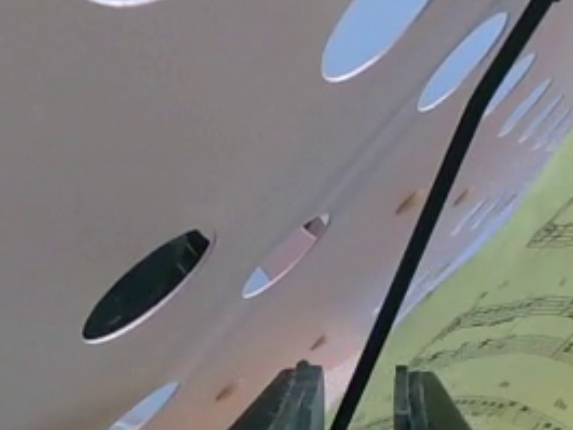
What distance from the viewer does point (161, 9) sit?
0.231 ft

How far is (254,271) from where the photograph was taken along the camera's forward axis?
149 mm

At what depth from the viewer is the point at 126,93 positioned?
0.076 m

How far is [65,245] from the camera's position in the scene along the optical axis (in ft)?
0.292

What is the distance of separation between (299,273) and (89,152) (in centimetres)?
9.8

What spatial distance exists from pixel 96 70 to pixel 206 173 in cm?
3.2

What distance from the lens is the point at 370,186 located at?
169 millimetres

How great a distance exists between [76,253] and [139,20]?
0.032 m

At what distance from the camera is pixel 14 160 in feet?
0.236

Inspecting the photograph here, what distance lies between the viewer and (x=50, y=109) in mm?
70

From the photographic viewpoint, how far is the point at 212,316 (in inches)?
5.83

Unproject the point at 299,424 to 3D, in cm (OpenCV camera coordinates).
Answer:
(0.2, 3.0, 11.9)

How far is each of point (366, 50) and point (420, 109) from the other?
0.143 feet

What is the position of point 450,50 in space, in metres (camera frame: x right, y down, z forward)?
(0.028, -0.027, 0.142)

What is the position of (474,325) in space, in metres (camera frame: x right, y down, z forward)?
(0.049, 0.029, 0.214)

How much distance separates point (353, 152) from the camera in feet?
0.470
